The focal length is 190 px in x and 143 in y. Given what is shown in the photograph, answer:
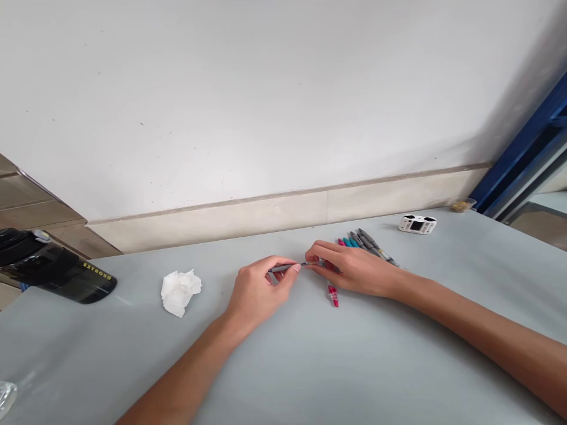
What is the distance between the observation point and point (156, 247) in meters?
0.506

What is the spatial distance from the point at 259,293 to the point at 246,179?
28.2 cm

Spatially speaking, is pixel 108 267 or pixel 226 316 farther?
pixel 108 267

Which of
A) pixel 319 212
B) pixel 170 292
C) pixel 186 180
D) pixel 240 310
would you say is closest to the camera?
pixel 240 310

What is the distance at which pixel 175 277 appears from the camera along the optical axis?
34.5 cm

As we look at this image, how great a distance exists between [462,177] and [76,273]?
2.716 ft

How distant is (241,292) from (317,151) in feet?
1.145

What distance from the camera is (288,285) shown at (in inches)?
11.19

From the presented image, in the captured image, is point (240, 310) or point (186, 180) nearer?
point (240, 310)

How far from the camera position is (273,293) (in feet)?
0.885

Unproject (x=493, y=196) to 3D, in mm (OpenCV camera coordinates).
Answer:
(455, -48, 488)

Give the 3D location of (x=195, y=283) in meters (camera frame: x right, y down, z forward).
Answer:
(-0.173, 0.184, 0.345)

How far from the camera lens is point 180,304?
0.306m

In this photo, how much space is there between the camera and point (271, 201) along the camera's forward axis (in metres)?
0.434

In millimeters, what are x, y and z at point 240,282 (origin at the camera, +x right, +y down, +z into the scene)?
(-67, 141, 280)

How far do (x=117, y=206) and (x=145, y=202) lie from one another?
0.226 ft

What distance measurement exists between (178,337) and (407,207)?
59.3 centimetres

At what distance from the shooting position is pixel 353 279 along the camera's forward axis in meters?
0.293

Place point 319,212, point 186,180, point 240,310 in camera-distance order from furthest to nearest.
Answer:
point 319,212 > point 186,180 > point 240,310

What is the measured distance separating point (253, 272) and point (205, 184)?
0.263 meters

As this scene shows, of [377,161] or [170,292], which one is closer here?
[170,292]

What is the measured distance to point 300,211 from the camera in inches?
18.30

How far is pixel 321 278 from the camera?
346 millimetres
